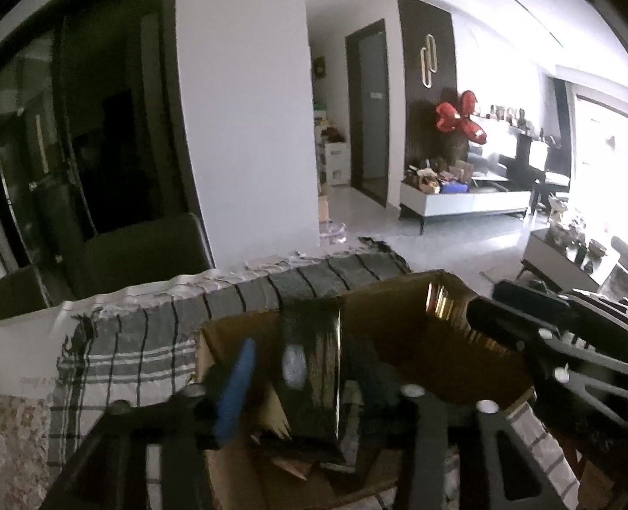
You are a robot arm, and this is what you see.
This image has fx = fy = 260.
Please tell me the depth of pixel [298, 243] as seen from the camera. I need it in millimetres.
Maybe 1468 millimetres.

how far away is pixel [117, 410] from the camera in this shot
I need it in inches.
It's about 2.1 inches away.

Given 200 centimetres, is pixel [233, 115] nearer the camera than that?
yes

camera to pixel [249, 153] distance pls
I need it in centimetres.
Depth: 114.2 centimetres.

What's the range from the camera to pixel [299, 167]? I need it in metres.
The camera is 1.257 metres from pixel [299, 167].

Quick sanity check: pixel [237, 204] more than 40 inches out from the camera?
yes

